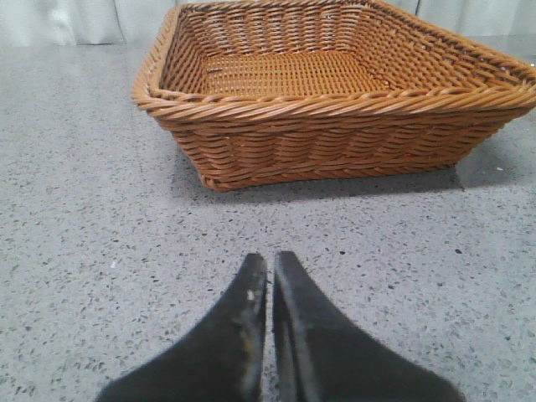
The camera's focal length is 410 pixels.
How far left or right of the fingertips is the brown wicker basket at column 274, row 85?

About 1.0 centimeters to the right, I think.

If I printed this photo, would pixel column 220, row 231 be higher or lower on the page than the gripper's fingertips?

Pixel column 220, row 231 is higher in the photo.

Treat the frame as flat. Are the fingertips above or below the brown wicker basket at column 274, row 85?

In the frame, the fingertips are below the brown wicker basket at column 274, row 85.

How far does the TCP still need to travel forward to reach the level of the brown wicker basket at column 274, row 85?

31.8 centimeters ahead.

